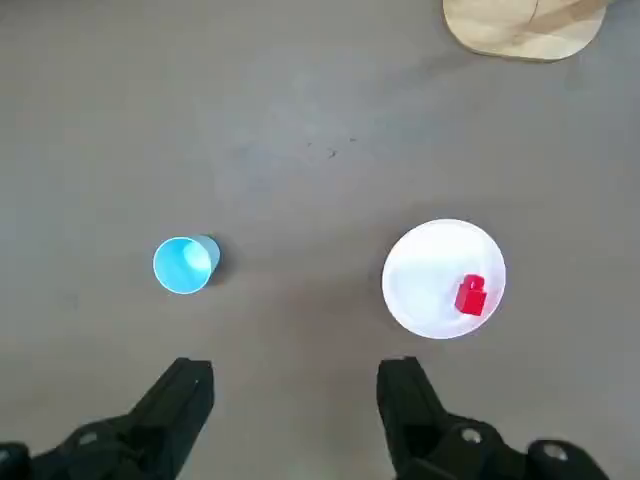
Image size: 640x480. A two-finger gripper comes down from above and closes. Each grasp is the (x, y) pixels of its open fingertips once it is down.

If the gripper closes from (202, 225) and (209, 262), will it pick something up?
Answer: No

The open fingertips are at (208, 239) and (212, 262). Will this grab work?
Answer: No

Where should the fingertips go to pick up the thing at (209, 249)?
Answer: [[199, 226], [218, 272]]

